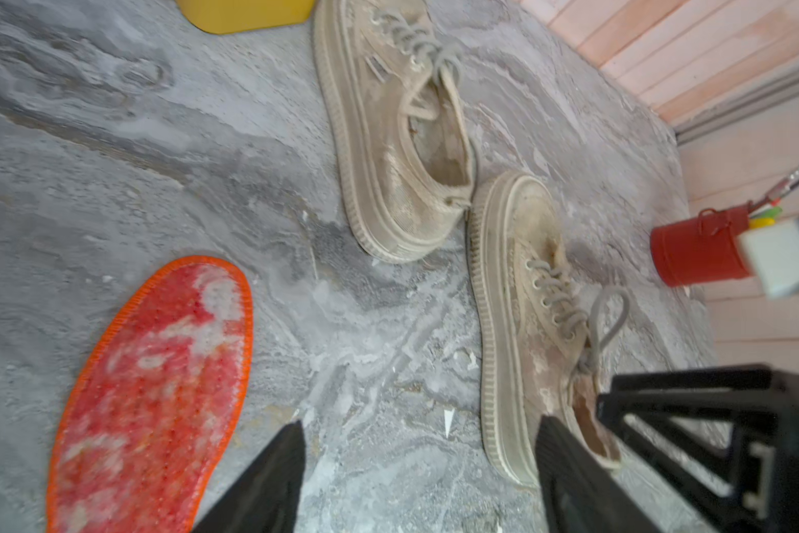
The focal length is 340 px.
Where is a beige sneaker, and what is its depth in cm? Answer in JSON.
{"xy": [387, 70], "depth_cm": 22.5}
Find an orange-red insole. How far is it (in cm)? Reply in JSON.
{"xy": [156, 399], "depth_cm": 17.6}
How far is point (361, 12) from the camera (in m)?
0.250
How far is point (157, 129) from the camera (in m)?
0.209
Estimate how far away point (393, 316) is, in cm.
26.3
